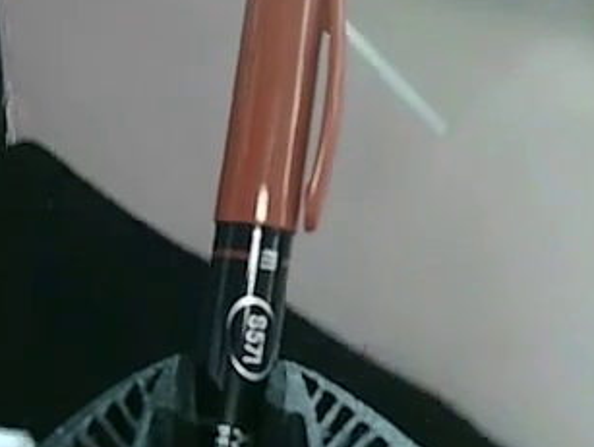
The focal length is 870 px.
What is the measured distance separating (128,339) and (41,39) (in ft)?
0.769

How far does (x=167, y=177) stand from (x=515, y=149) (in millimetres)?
253

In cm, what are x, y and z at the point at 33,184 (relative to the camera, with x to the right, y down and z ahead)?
(-18.6, -2.7, 61.8)

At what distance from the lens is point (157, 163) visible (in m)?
0.559

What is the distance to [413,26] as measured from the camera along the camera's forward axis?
386 mm

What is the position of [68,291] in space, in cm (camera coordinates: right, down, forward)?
(-13.7, 4.1, 52.1)

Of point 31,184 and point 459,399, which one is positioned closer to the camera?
point 459,399

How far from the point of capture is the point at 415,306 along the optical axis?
44.6 centimetres

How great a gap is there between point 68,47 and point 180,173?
121 millimetres

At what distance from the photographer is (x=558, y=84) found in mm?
351

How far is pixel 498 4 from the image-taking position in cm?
35.5

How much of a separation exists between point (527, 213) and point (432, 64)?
0.255ft

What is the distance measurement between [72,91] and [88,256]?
119 millimetres

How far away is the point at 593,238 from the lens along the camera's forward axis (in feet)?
1.206

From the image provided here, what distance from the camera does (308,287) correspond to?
49.6 centimetres

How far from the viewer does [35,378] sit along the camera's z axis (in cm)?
45.7

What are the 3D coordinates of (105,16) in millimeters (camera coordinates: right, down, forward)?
(-118, -127, 542)

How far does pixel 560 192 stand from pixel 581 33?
0.221 feet

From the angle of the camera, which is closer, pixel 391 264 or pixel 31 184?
pixel 391 264

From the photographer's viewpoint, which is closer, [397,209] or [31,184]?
[397,209]

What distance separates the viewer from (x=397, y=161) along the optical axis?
0.421 m
